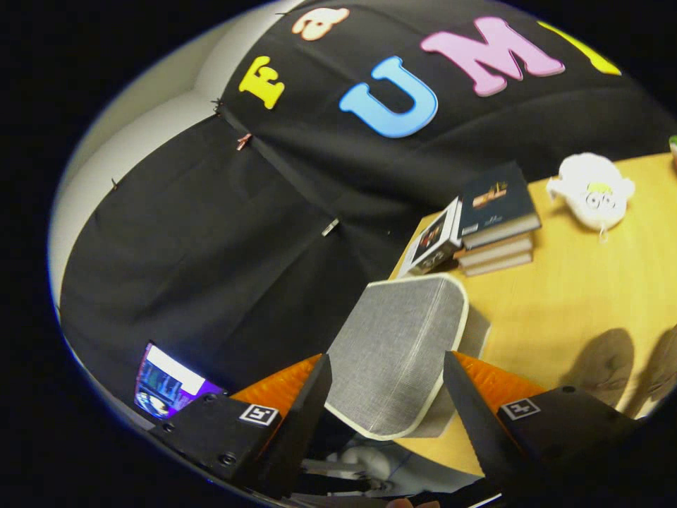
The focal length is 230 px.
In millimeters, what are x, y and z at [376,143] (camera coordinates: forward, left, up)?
(791, -124, 489)

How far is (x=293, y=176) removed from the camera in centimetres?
110.7

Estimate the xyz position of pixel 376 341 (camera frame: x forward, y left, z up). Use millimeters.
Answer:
(304, -50, -143)

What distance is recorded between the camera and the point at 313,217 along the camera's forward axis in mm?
1152

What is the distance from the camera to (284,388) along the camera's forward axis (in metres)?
0.098

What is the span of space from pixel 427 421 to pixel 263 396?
27.6 centimetres

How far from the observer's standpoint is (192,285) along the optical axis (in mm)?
849

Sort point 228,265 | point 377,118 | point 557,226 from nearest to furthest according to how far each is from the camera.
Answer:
point 557,226 → point 377,118 → point 228,265

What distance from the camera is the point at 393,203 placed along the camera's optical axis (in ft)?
3.249

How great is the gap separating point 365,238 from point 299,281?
0.411 meters

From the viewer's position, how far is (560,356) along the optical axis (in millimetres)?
178

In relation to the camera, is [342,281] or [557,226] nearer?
[557,226]

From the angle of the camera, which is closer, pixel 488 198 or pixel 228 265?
pixel 488 198

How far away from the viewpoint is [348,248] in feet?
3.841

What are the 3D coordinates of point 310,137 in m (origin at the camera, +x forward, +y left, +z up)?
(0.915, 0.153, 0.589)

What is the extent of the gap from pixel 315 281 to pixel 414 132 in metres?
0.821

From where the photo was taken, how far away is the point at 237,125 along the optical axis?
3.396 feet

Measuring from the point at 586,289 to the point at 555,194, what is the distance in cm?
23.2

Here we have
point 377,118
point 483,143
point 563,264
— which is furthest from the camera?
point 377,118

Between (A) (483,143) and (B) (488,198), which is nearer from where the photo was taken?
(B) (488,198)

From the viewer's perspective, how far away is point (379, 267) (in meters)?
1.180

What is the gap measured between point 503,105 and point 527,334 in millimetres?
704

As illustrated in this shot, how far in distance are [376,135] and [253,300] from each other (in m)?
0.906
